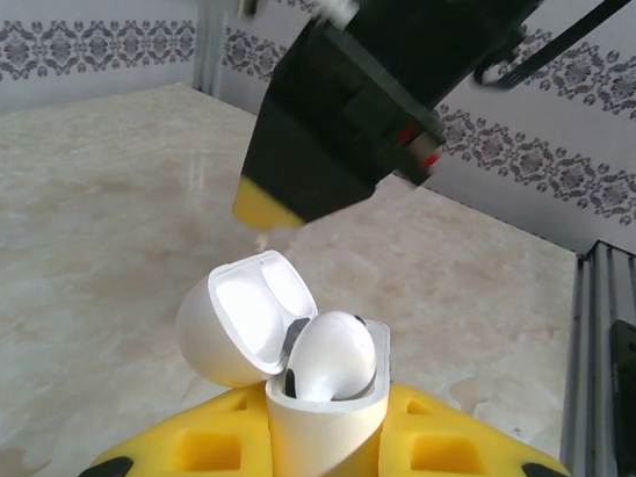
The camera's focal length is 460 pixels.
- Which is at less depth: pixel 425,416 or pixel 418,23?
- pixel 425,416
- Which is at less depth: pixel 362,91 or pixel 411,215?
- pixel 362,91
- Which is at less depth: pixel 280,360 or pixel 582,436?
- pixel 280,360
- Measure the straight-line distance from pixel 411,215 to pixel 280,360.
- 0.531 metres
